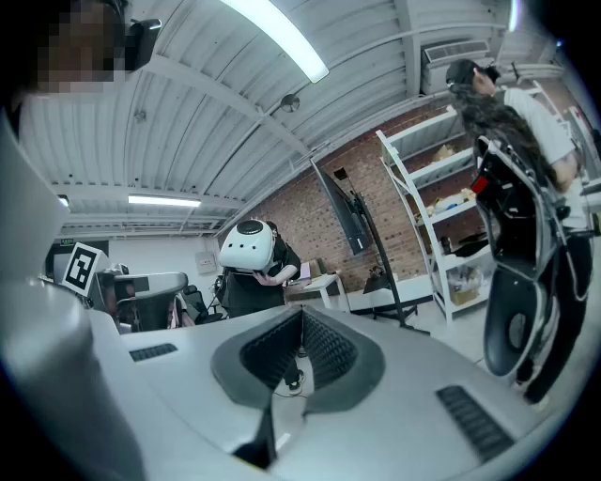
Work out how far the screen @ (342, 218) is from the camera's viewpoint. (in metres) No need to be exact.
0.8 m

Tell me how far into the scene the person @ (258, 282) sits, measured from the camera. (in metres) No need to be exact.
0.9 m

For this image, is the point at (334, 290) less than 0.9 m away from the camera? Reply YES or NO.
NO

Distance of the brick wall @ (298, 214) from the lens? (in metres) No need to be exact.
2.4 m

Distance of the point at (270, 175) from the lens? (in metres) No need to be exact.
2.7 m

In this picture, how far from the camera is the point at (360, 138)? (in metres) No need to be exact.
1.8 m

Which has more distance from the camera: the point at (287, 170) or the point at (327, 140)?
the point at (287, 170)

